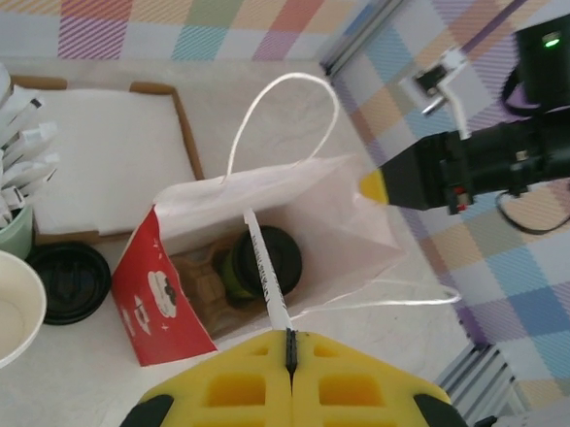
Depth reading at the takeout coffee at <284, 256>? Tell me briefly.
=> Looking through the camera, the takeout coffee at <284, 256> is about 0.430 m away.
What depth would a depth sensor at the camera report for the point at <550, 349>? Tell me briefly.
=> The point at <550, 349> sits 0.733 m from the camera.
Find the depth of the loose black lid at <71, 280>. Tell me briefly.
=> The loose black lid at <71, 280> appears at a camera distance of 0.430 m.
